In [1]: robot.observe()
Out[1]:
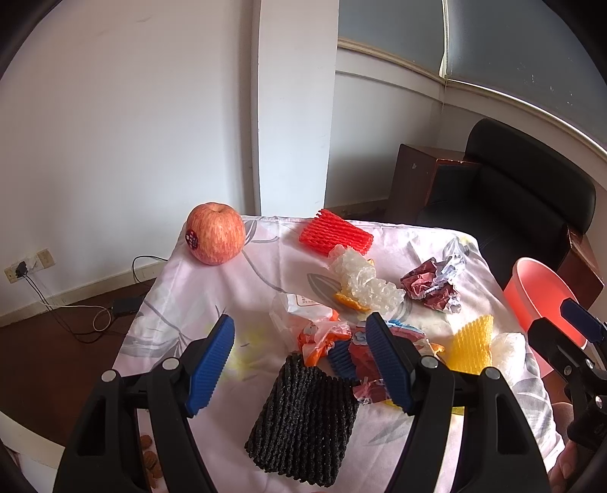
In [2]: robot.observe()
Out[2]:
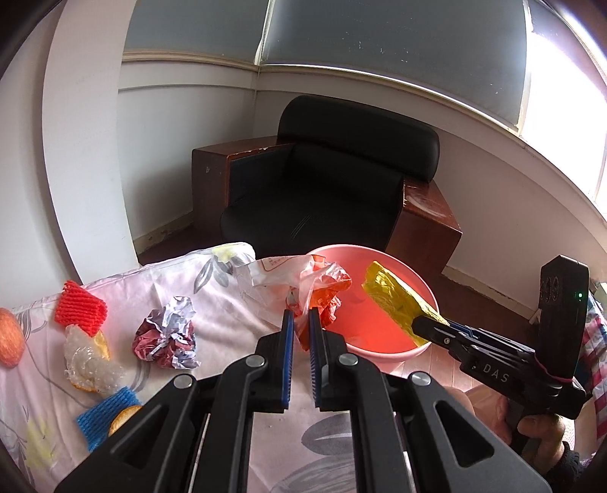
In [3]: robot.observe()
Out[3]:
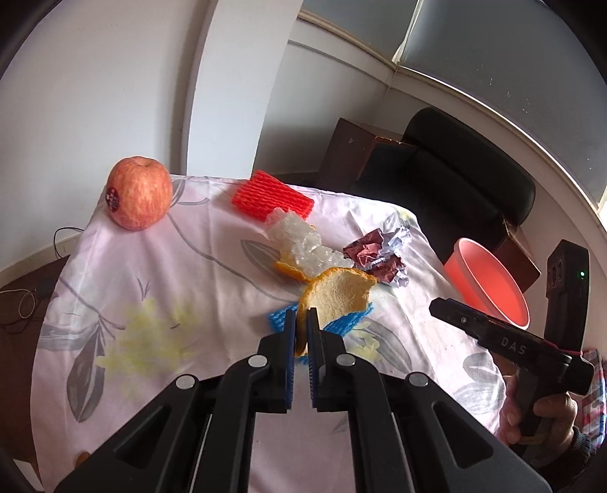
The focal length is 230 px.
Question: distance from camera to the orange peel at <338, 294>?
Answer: 6 inches

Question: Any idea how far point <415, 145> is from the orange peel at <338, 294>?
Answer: 48 inches

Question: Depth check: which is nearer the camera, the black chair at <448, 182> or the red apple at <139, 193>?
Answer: the red apple

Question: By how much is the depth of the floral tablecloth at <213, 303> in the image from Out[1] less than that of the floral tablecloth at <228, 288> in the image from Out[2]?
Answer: 3 inches

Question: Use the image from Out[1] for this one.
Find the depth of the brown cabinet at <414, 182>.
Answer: 31 inches

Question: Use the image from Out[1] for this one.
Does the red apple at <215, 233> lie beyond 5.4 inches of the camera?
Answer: yes

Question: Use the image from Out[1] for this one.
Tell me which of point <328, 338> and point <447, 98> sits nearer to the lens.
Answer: point <328, 338>

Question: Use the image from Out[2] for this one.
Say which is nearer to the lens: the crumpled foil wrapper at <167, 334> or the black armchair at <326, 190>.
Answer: the crumpled foil wrapper

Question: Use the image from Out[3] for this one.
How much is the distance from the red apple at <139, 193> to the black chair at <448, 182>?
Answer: 48 inches

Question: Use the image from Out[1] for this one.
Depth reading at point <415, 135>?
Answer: 48 inches

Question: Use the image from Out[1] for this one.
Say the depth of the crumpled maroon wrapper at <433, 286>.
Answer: 10 inches

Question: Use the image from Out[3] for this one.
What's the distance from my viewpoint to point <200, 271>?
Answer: 8 inches

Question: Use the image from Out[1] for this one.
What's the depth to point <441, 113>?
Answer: 46 inches

